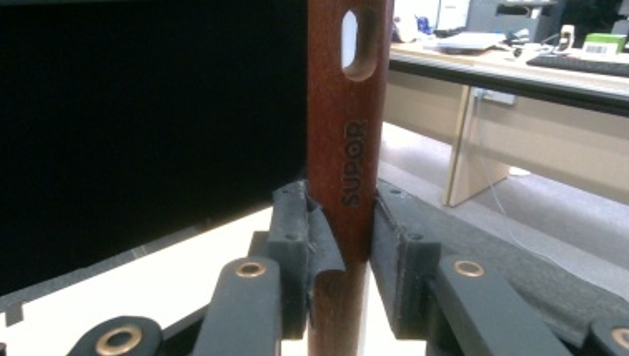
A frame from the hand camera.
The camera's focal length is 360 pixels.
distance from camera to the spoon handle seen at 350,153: 3.4 inches
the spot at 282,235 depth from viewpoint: 3.0 inches
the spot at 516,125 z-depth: 63.8 inches
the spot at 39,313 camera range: 20.0 inches
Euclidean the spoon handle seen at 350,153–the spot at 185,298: 20.5 inches
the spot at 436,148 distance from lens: 107.4 inches
